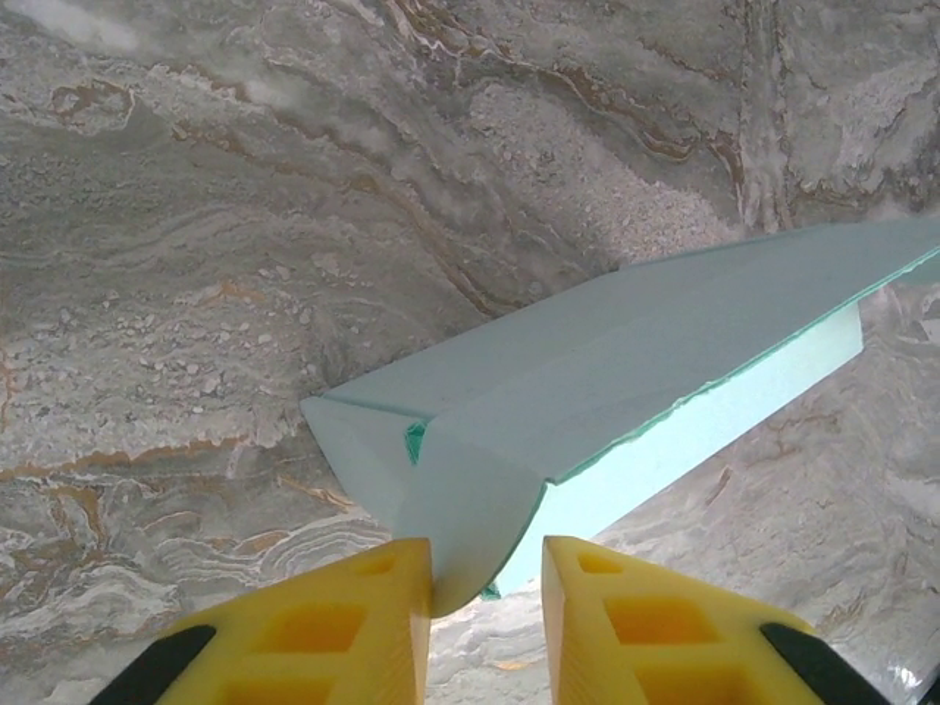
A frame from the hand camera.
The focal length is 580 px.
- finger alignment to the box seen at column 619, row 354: Right: 28 mm, up: 19 mm
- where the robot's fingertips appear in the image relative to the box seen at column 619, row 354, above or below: Below
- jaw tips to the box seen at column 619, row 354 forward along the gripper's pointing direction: 41 mm
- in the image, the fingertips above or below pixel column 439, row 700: Above
